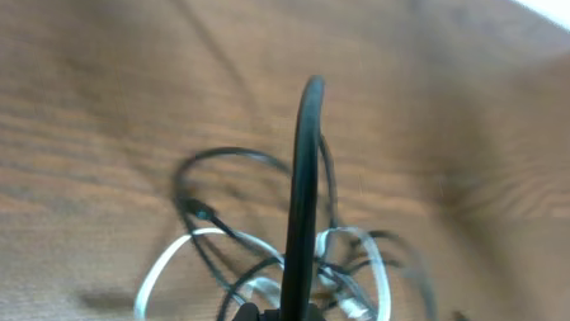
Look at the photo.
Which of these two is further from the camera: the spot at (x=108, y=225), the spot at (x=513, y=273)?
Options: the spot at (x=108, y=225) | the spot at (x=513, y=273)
the spot at (x=513, y=273)
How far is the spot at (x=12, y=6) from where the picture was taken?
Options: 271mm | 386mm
271mm
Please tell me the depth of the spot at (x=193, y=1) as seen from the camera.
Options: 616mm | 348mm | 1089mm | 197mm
348mm
